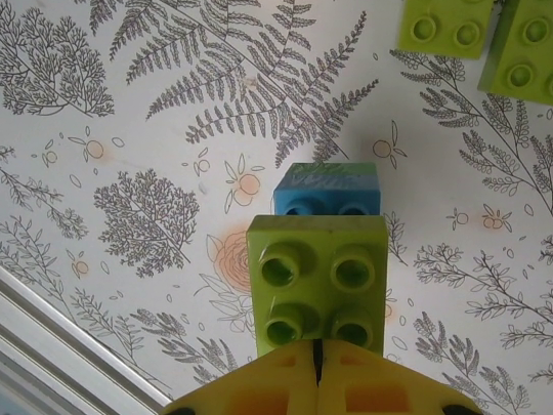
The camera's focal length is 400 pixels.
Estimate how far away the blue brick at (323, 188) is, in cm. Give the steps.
Actual span: about 3.0 cm
Endpoints: (275, 188), (378, 188)
Span in the image = 378 - 275 = 103 px
Depth = focal length * actual span / span in the image = 400 * 3.0 / 103 = 11.7 cm
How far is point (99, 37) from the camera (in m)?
0.184
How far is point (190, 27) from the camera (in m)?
0.178
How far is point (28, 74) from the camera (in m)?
0.194
